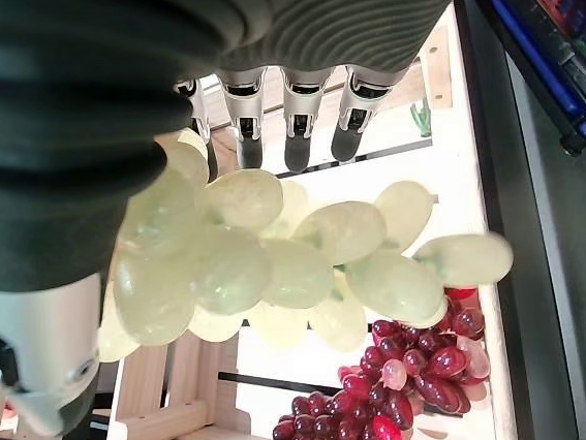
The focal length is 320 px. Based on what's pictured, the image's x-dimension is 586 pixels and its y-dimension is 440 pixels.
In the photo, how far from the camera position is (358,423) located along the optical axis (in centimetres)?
29.9

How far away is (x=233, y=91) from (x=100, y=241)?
91 millimetres

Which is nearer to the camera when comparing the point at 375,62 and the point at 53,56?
the point at 53,56

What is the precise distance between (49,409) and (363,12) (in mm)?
108

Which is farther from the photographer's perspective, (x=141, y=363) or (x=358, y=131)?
(x=141, y=363)

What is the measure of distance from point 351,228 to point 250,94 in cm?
6.8

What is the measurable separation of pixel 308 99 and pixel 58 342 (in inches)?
4.88

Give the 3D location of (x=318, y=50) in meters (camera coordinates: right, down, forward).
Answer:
(0.006, -0.043, 0.087)

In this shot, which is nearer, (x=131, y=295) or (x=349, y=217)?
(x=131, y=295)

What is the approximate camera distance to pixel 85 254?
0.056m

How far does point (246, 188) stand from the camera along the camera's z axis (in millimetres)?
111

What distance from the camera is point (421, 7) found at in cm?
7.6

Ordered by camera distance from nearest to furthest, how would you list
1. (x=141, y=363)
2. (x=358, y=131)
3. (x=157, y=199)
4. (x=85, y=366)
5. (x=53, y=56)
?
(x=53, y=56), (x=85, y=366), (x=157, y=199), (x=358, y=131), (x=141, y=363)

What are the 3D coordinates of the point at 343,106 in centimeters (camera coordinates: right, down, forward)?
(2.2, -5.0, 15.3)

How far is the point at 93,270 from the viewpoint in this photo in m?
0.060

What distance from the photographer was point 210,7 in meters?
0.053

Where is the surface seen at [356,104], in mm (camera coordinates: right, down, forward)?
(26, -49, 146)

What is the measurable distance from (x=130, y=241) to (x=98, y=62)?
53 millimetres

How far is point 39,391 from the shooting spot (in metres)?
0.060

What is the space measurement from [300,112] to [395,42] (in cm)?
6.8

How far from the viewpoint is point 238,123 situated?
0.154 metres

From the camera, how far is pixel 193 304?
88mm

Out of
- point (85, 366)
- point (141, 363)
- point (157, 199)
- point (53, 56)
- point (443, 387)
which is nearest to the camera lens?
point (53, 56)
